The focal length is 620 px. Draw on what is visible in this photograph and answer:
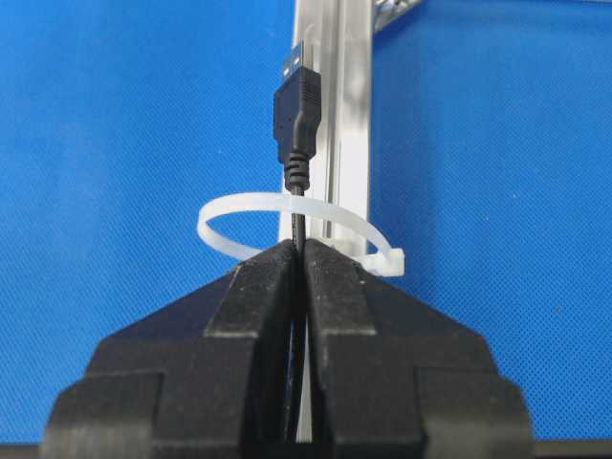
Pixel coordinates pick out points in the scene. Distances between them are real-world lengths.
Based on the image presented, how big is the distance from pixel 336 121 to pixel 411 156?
0.152 ft

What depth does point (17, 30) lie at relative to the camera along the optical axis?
0.274 m

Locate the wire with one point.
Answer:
[299, 229]

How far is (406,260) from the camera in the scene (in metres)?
0.226

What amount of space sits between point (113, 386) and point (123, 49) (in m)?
0.229

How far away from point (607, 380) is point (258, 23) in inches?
7.80

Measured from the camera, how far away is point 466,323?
0.217 metres

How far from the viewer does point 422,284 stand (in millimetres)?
223

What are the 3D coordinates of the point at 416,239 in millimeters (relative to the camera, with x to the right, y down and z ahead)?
(42, 0, 230)

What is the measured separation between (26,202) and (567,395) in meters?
0.208

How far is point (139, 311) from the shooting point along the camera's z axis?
8.69 inches

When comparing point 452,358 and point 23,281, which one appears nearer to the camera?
point 452,358

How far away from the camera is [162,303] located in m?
0.222

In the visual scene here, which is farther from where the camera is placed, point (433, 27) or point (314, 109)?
point (433, 27)

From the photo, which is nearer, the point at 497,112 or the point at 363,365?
the point at 363,365

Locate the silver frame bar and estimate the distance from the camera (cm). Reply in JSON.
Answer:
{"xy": [349, 123], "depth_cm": 20.6}

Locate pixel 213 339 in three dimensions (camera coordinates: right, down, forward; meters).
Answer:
(-0.011, 0.013, 0.079)

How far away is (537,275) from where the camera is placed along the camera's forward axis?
8.80 inches

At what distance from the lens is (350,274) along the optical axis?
0.119 m
